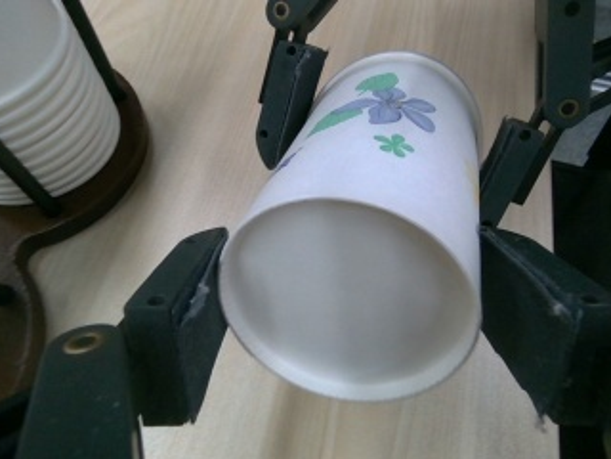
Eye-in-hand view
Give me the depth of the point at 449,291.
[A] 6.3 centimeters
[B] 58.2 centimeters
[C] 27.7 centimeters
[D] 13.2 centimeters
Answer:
[A] 6.3 centimeters
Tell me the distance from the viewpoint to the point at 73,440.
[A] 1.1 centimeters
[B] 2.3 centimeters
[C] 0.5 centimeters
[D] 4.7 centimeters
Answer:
[D] 4.7 centimeters
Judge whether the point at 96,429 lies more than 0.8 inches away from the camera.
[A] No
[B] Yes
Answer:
[B] Yes
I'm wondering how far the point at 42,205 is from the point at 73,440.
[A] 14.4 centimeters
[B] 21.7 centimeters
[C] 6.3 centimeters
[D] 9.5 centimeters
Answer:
[A] 14.4 centimeters
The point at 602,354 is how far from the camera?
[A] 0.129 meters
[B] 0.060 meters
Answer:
[B] 0.060 meters
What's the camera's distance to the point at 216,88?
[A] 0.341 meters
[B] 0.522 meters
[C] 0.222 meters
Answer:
[C] 0.222 meters
